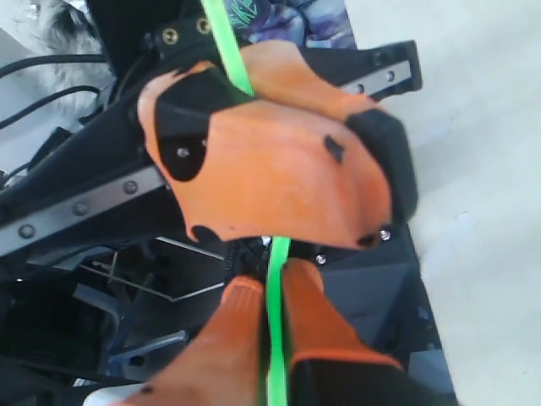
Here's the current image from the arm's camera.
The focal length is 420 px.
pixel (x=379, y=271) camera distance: 0.38 m
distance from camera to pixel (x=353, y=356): 0.06 m
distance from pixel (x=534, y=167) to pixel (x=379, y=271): 0.16 m
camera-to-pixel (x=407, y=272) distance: 0.37 m
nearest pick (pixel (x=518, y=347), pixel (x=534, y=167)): Pixel (x=518, y=347)
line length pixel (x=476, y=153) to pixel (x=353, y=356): 0.37 m
